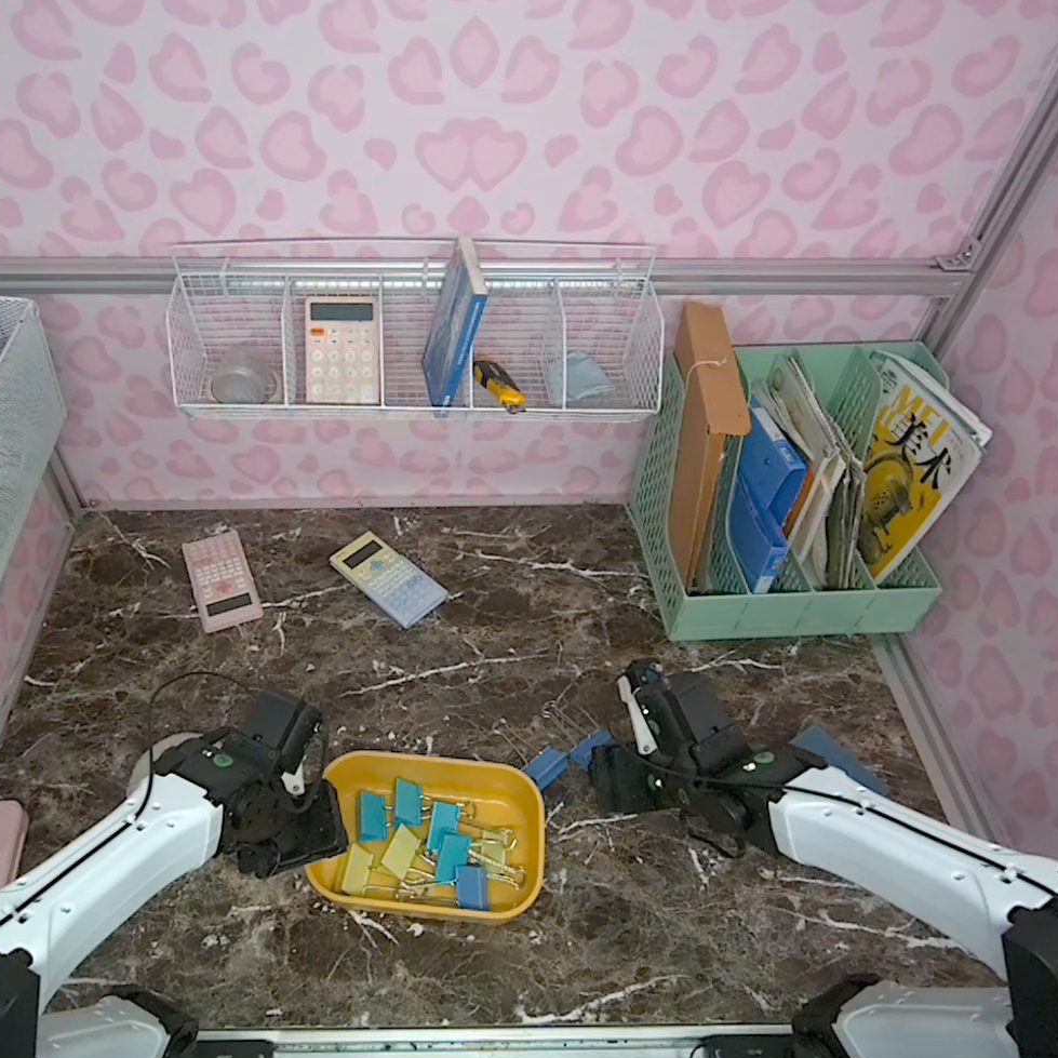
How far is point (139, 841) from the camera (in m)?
0.534
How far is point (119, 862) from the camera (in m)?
0.514
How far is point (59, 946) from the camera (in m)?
0.454
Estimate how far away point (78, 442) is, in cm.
118.5
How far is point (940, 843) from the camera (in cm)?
51.1
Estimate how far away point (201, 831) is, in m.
0.572
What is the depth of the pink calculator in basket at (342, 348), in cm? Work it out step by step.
Actual size: about 13.0 cm
Endpoints: (342, 294), (342, 403)
Size in the image = 403 - 294 = 109 px
Focal length: about 810 px
Depth = focal length * actual size / size in the image = 810 * 13.0 / 109 = 96.6 cm
